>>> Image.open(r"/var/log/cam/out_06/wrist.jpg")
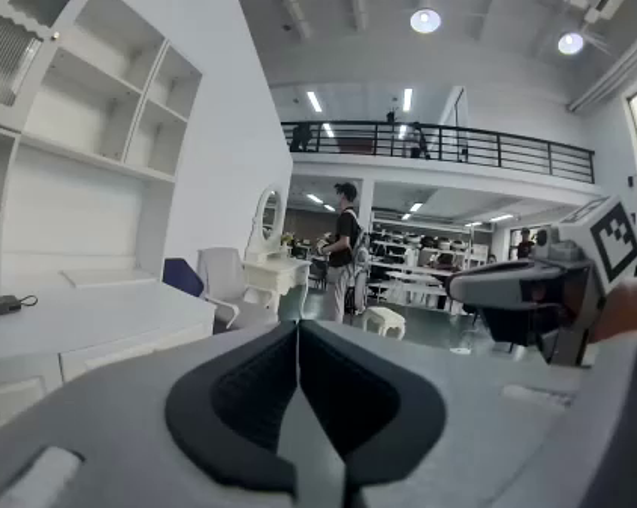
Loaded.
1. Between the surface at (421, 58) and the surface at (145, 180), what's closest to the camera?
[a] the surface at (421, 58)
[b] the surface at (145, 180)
b
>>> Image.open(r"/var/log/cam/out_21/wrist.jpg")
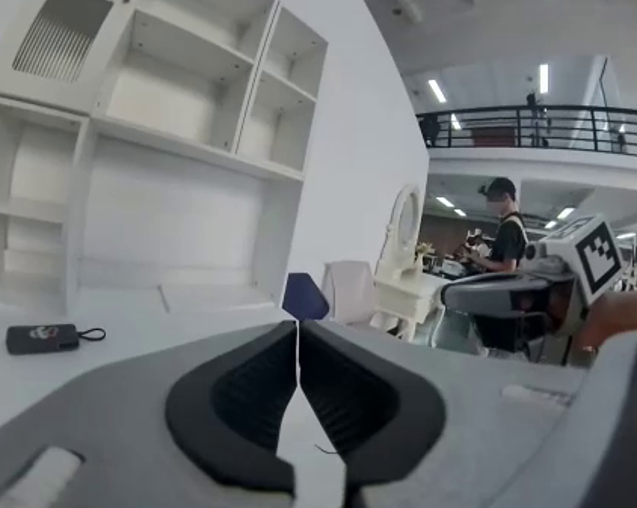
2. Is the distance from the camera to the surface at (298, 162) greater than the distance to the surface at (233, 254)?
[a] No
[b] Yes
a
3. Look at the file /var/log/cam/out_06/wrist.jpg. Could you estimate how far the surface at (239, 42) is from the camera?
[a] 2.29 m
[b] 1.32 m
b
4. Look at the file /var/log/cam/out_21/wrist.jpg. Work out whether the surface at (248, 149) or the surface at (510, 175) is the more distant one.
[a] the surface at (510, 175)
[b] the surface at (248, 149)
a
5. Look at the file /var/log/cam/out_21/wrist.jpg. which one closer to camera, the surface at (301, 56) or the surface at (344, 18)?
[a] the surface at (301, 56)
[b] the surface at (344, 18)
a
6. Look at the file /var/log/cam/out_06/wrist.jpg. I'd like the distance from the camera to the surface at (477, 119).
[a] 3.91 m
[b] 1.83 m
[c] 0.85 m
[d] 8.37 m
a
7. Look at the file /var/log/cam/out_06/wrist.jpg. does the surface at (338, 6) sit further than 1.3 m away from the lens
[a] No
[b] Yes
b
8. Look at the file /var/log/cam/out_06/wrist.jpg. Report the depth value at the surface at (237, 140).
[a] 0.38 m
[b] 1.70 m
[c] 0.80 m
b
